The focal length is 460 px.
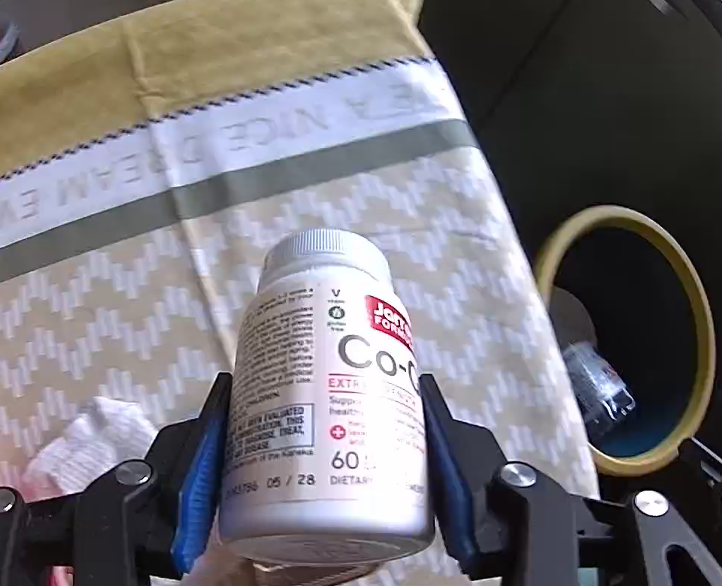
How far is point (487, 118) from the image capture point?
36.00 inches

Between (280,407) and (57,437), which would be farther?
(57,437)

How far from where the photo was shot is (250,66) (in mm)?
269

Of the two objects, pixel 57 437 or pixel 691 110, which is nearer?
pixel 57 437

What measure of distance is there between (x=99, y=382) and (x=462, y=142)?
26.6cm

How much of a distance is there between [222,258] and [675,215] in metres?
0.677

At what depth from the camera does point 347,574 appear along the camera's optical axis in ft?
0.630

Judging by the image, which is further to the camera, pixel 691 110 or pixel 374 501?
pixel 691 110

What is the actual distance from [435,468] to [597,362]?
394 mm

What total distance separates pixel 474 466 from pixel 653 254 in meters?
0.413

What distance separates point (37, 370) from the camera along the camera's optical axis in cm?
20.9

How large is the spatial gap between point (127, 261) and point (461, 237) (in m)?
0.196

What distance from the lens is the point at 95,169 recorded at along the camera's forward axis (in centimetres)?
24.2

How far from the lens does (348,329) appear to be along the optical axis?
0.313 ft

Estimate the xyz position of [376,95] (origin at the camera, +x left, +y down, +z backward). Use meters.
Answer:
(-0.012, -0.130, -0.285)

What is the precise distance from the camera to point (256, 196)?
0.257 metres

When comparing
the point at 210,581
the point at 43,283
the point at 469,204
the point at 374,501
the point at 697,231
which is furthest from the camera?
the point at 697,231

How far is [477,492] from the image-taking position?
0.075 metres

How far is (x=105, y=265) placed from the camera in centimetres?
23.1

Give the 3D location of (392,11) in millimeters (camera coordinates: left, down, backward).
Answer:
(-26, -204, -292)

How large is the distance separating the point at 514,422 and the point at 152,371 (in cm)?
20.5

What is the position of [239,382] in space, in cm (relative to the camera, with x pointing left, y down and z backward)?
(2.6, 1.9, -9.6)

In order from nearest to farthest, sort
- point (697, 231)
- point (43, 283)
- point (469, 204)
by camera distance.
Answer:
point (43, 283) → point (469, 204) → point (697, 231)
